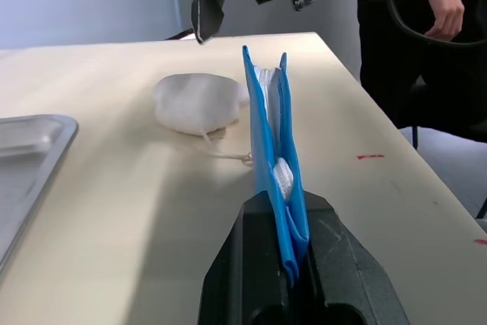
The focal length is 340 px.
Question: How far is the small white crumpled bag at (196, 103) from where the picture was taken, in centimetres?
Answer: The depth is 28.8cm.

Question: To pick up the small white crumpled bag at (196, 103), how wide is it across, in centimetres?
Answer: I'd estimate 8.0cm.

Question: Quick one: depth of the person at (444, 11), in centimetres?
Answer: It's about 79.1cm away.

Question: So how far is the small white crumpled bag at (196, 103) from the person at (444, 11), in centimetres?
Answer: Approximately 77.8cm.

